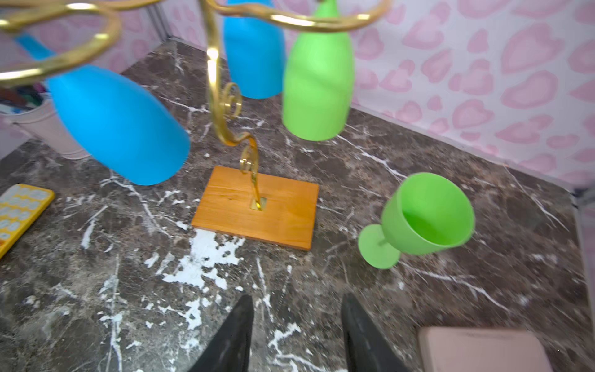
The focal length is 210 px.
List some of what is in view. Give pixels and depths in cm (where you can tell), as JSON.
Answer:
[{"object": "green wine glass", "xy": [425, 215]}, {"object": "wine glass rack", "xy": [211, 81]}, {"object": "pink block", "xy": [482, 349], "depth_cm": 28.7}, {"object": "bare table", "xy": [129, 290], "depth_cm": 33.2}]

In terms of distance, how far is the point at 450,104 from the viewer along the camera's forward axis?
18.39 inches

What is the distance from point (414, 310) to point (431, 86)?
42.7cm

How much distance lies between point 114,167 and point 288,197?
25.3cm

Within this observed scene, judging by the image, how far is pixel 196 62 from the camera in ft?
1.976

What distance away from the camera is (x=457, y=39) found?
0.382 meters

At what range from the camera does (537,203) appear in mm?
431

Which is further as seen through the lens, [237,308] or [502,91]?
[502,91]

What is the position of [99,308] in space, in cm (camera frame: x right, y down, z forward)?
(-30.3, 17.5, 31.9)

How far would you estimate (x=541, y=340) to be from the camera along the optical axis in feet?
1.051

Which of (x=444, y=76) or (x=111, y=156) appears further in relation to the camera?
(x=444, y=76)

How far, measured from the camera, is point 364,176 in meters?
0.445

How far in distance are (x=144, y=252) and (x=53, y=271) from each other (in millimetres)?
139

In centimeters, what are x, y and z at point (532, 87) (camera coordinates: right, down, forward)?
(43.7, -17.2, 38.3)

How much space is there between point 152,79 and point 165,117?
47.7 centimetres

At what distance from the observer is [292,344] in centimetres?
30.7

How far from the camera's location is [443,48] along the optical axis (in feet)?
1.318

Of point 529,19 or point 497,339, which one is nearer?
point 497,339
